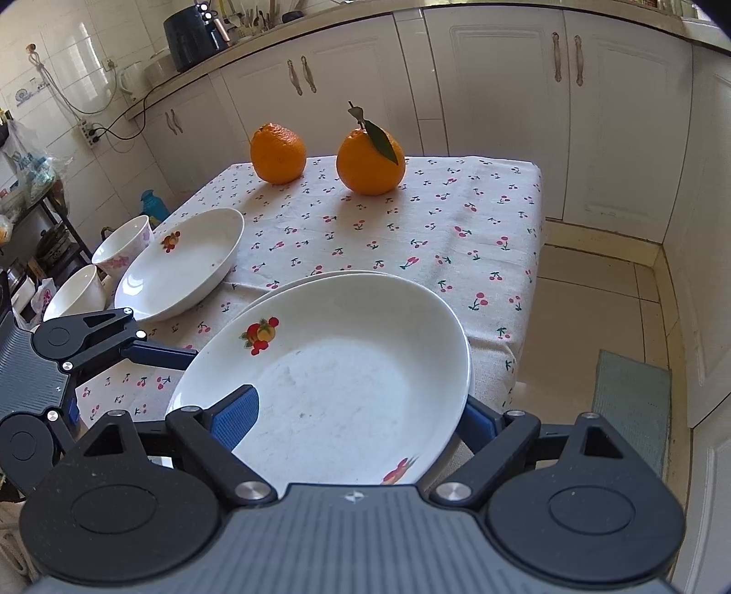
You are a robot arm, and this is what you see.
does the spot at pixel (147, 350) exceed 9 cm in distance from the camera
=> Yes
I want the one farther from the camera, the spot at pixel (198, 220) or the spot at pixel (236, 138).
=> The spot at pixel (236, 138)
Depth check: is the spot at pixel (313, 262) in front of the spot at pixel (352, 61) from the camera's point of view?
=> Yes
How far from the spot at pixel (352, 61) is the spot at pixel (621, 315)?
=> 111.3 cm
